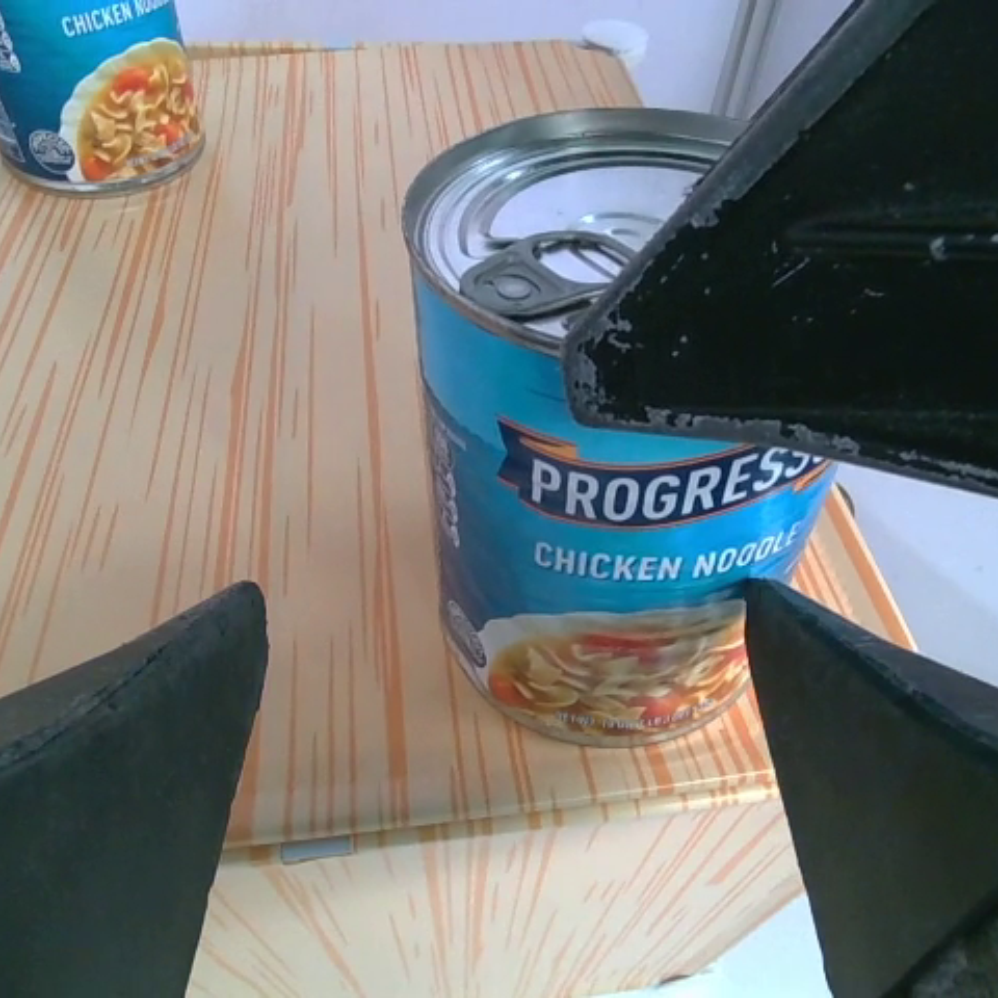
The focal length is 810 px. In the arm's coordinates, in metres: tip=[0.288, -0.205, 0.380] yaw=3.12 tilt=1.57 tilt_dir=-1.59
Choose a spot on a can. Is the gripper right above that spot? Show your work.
Can: at (82, 82)
Going straight down, the gripper lands at: (503, 601)
Error right in the image ≈ -0.161 m
Error up in the image ≈ 0.236 m
Image right, in the arm's axes = (cos(yaw), sin(yaw)) = (cos(3.12), sin(3.12)) = (-1.000, 0.022)
Image up, in the arm's axes = (-sin(yaw), cos(yaw)) = (-0.022, -1.000)
Move = error right × image right + error up × image up = -0.161 × (-1.000, 0.022) + 0.236 × (-0.022, -1.000) = (0.156, -0.240) m
Target = tip + move = (0.288, -0.205) + (0.156, -0.240) = (0.444, -0.445) m
Length of the move = √(0.156² + (-0.240)²) = 0.286 m
Lined up (within 0.02 m)? 0.286 ≥ 0.02, so no
